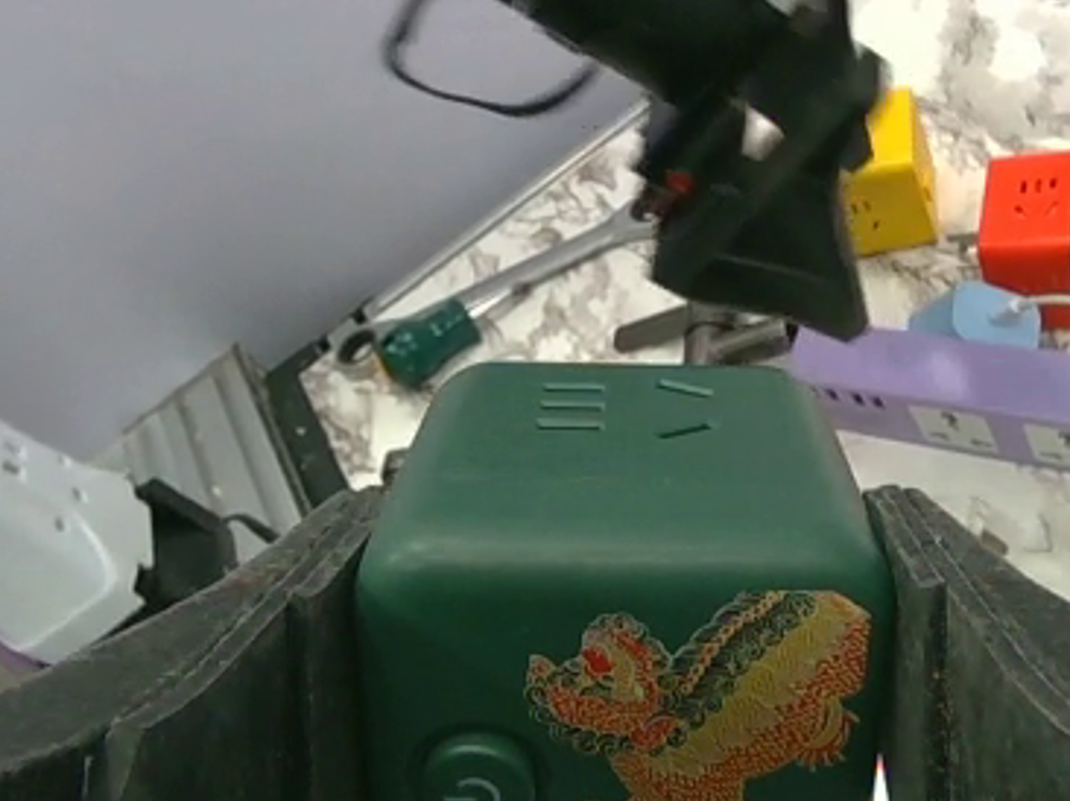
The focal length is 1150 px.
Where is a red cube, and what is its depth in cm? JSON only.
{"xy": [1030, 206], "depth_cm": 50.0}
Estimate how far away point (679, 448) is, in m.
0.135
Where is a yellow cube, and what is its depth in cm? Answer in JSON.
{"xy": [893, 191], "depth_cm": 56.0}
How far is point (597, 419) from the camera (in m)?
0.142
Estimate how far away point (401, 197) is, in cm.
76.2
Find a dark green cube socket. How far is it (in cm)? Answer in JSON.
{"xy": [627, 600], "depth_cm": 11.4}
